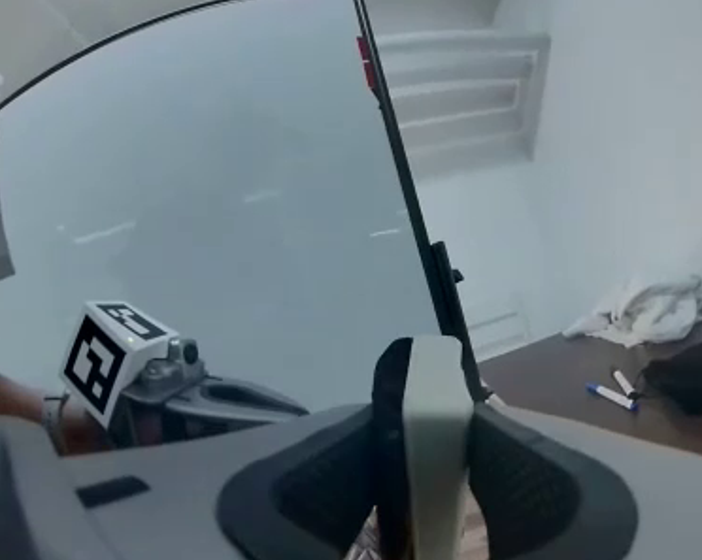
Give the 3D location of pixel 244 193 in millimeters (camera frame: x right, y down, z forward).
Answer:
(-165, -128, 433)

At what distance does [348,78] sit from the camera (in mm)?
434

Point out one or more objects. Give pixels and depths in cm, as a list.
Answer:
- eraser [421, 438]: 9.2 cm

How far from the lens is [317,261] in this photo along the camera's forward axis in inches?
16.94

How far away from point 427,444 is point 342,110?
48.1 cm

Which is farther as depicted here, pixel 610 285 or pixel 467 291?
pixel 467 291

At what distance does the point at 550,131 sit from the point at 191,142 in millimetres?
1530

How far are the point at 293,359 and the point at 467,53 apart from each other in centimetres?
146.1

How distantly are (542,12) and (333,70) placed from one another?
1.35m

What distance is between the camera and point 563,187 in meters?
1.15

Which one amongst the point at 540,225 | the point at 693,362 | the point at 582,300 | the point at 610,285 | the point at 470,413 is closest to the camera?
the point at 470,413

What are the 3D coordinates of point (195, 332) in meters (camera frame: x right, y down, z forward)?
(-0.235, 0.078, 0.427)

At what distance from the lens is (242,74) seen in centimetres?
43.6

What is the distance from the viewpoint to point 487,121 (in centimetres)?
142.0

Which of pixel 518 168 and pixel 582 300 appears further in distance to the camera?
pixel 518 168

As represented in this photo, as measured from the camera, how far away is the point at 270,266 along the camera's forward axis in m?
0.43

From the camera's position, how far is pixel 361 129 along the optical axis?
1.422 ft

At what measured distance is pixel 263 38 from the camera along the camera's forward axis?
1.435 ft
